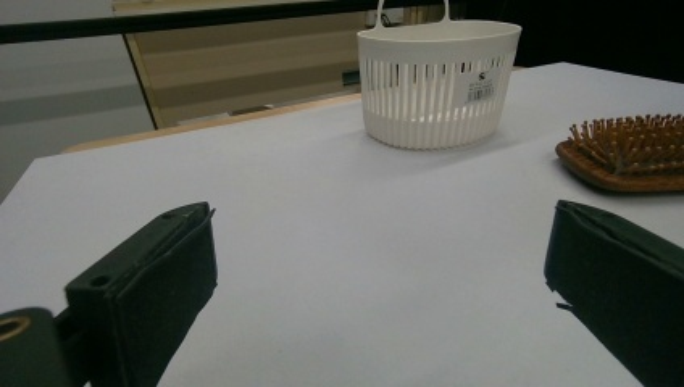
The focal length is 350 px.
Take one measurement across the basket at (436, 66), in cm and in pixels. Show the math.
Physical size ≈ 13.6 cm
Opposite edges: (362, 74), (508, 74)
Apparent size = 508 - 362 = 146 px
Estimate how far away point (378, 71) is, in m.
0.317
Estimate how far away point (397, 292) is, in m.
0.190
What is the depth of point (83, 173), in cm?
33.5
